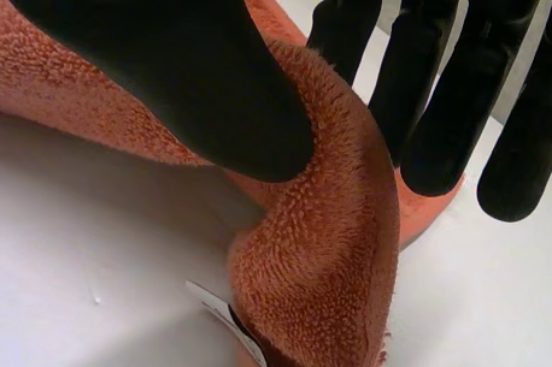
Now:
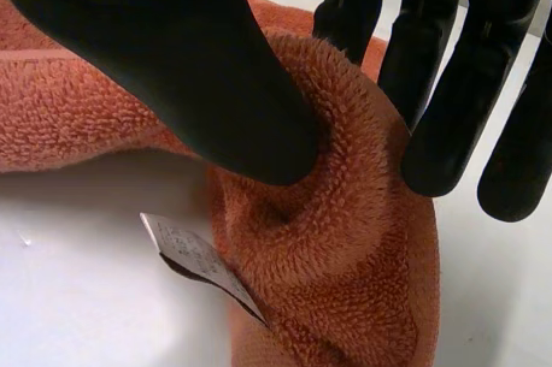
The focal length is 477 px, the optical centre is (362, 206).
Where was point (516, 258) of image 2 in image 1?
out of view
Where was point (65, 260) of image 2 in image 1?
[125, 326]
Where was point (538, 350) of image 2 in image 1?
out of view
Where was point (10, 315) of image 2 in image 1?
out of view
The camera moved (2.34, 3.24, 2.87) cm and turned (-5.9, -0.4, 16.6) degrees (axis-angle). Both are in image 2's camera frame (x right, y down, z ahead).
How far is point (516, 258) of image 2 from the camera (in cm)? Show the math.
Same point in image 1: out of view, so can't triangulate
Depth by eye ~ 22.5 cm
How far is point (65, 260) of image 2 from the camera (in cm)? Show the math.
Same point in image 1: (125, 326)
Lens distortion: small
Corrected for the turn = (125, 326) rotated by (5.9, 0.4, -16.6) degrees = (171, 335)
Shift in x = 171 - 65 = 106 px
Pixels from centre = 171 - 362 = -191 px
Depth = (focal length * move right - pixels from centre * move ahead) / shift = (477 * 2.34 - (-191) * 2.87) / 106 = (1116.18 - (-548.17)) / 106 = 1664.35 / 106 = 15.7 cm
